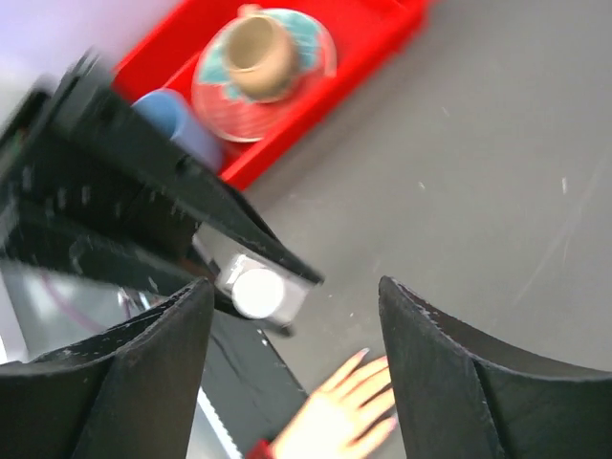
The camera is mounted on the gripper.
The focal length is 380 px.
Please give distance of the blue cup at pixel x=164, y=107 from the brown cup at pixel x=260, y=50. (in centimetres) The distance is about 15.3 cm.
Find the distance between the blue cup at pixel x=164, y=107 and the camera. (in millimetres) About 487 mm from the camera.
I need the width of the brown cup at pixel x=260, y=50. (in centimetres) Somewhere near 10.2 cm.
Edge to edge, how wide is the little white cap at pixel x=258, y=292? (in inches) Best guess: 0.9 in.
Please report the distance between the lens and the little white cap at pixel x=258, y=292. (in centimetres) 15.4 cm from the camera.
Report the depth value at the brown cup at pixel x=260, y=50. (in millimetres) Roughly 514 mm from the viewpoint.
